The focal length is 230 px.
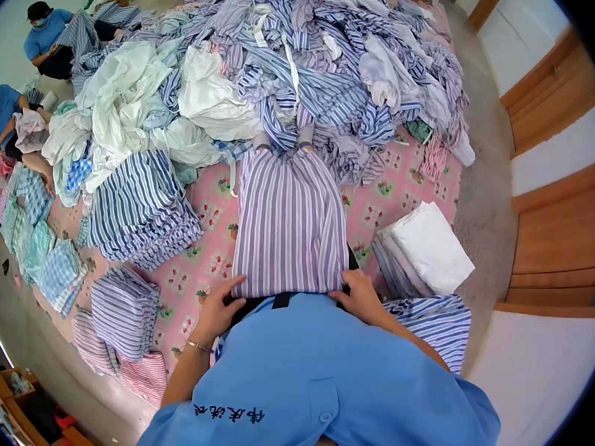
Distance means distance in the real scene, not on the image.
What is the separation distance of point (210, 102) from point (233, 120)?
0.123 metres

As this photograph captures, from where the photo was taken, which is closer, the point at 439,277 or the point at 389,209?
the point at 439,277

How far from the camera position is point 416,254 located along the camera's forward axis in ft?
2.205

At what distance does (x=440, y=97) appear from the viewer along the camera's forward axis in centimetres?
81.3

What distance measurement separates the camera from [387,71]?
579 millimetres

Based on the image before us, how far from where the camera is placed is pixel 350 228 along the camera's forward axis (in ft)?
2.943

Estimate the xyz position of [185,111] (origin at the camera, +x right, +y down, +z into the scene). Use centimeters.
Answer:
(-43.9, -44.4, 75.1)

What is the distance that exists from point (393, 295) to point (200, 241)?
813 mm

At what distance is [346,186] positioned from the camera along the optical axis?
3.009ft

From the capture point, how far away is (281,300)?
0.432m

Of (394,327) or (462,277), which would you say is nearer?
(394,327)

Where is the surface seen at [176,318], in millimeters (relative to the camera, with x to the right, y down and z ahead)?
(-493, 405, 793)

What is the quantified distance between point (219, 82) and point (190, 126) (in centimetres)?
21.8

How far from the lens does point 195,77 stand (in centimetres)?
74.2

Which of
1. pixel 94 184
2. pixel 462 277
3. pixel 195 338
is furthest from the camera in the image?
pixel 94 184

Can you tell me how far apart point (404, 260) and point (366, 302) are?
1.233 ft

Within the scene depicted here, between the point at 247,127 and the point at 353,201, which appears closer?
the point at 247,127

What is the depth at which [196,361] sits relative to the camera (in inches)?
13.07

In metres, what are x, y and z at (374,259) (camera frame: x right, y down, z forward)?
(0.315, 0.151, 0.890)

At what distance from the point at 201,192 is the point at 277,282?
0.600 metres

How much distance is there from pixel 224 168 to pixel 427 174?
94.4 centimetres

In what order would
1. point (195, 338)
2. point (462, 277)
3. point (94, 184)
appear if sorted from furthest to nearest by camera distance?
point (94, 184), point (462, 277), point (195, 338)

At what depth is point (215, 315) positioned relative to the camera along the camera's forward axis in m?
0.382
